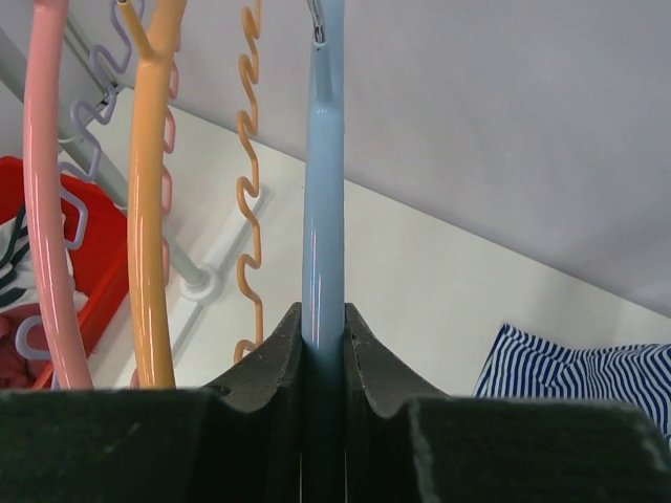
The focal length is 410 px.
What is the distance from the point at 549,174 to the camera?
484 mm

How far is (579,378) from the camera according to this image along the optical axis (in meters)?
0.51

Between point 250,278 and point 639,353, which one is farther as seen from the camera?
point 250,278

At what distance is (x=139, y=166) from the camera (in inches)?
5.26

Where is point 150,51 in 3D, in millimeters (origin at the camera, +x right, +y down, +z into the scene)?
(-66, -72, 144)

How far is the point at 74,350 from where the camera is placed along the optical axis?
0.490ft

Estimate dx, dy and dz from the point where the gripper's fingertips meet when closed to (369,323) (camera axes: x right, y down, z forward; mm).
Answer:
(53, 78, 441)

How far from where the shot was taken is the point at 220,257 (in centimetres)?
61.9

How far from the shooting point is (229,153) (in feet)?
2.38

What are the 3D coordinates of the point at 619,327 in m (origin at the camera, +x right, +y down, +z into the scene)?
(0.402, 0.103, 0.576)

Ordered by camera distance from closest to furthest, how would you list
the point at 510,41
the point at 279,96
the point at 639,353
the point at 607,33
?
the point at 607,33
the point at 510,41
the point at 639,353
the point at 279,96

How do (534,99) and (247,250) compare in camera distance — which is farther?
(247,250)

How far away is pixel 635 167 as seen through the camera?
0.42 metres

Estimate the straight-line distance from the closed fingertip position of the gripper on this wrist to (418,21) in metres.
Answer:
0.37

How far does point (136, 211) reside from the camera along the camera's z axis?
0.13 metres

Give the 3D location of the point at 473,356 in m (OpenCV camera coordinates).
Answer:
(0.190, 0.141, 0.565)

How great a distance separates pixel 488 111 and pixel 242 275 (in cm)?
39.6

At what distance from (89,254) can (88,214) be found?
0.07m

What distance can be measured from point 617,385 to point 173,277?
0.59 metres

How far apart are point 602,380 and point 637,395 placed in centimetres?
4.9

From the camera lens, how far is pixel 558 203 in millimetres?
516

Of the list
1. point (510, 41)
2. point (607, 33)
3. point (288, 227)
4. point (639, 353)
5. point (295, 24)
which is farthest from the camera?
point (288, 227)

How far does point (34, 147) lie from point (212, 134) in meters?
0.64

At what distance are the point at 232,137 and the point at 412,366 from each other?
19.70 inches

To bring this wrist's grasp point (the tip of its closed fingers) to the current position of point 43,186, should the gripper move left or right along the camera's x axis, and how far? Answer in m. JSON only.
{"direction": "left", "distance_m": 0.101}

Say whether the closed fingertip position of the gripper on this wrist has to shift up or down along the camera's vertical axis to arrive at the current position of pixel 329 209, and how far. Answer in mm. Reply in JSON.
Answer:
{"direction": "up", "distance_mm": 33}

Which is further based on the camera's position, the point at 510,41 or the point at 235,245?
the point at 235,245
